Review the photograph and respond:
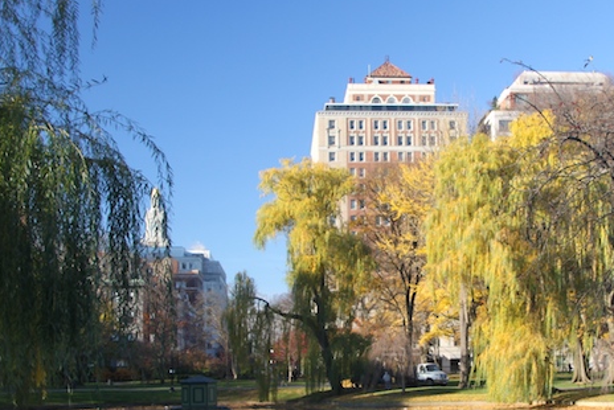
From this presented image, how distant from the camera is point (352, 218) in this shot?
5196 cm

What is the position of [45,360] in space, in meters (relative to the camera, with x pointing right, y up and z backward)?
(-2.36, -1.43, -9.12)

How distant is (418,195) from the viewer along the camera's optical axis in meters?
49.2

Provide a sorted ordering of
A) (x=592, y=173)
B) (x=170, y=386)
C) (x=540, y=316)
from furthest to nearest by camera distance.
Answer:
(x=170, y=386) > (x=540, y=316) > (x=592, y=173)

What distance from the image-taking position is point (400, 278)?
167ft

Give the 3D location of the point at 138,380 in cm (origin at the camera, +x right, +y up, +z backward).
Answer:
(-1224, -1295, -7226)

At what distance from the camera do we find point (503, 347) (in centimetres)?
3394

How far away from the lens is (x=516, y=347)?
33572 millimetres

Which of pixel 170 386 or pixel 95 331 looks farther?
pixel 170 386

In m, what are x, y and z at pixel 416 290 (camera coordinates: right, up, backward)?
(5.47, -4.28, -47.45)

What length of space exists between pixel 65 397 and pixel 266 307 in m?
18.7

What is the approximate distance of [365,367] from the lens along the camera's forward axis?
47877mm

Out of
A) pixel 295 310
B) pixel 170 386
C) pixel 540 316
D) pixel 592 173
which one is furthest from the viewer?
pixel 170 386

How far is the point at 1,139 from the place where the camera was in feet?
27.2

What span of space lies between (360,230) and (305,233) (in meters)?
6.25

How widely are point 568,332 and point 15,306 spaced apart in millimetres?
27941

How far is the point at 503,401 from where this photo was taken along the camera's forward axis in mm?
34174

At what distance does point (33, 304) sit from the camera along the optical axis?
8.51 m

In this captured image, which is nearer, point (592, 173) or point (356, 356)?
point (592, 173)

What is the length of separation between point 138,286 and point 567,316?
26820mm

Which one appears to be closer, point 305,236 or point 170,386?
point 305,236

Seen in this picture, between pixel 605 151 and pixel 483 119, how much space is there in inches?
1370

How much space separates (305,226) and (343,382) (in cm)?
1375
